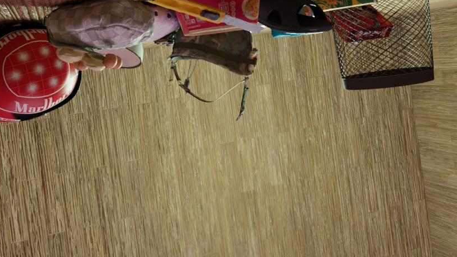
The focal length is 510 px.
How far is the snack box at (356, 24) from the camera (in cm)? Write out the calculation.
Edges: (333, 28), (388, 19)
Actual size ~ 14.0 cm
Apparent size = sqrt((388 - 333)**2 + (28 - 19)**2) = 56 px
Depth = focal length * actual size / apparent size = 510 * 14.0 / 56 = 127.5 cm
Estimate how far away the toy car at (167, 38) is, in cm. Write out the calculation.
Edges: (153, 42), (177, 31)
Actual size ~ 6.3 cm
Apparent size = sqrt((177 - 153)**2 + (42 - 31)**2) = 26 px
Depth = focal length * actual size / apparent size = 510 * 6.3 / 26 = 123.6 cm
